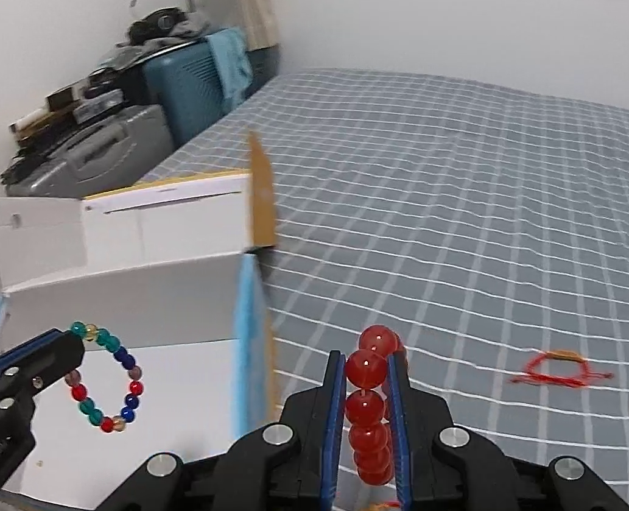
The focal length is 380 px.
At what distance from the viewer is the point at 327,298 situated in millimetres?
440

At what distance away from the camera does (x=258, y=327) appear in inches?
12.48

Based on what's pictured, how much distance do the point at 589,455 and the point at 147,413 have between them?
17.08 inches

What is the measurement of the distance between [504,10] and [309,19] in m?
0.620

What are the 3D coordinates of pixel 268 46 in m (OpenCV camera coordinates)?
(-0.171, -0.678, 1.086)

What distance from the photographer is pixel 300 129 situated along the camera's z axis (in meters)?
0.903

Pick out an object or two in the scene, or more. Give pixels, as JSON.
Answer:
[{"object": "red bead bracelet", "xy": [368, 408]}, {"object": "red cord bracelet", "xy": [561, 356]}]

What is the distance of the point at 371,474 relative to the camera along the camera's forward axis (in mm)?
126

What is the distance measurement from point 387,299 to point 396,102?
67.5 cm

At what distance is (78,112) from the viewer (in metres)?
0.773

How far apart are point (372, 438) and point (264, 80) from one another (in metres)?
1.325

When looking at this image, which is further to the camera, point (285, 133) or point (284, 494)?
point (285, 133)

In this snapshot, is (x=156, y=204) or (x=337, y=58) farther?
(x=337, y=58)

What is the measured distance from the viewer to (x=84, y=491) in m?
0.273

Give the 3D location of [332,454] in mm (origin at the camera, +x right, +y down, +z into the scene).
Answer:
(3, 42, 72)

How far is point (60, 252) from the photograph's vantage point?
48.1 cm

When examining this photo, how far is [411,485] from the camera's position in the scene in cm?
6.0
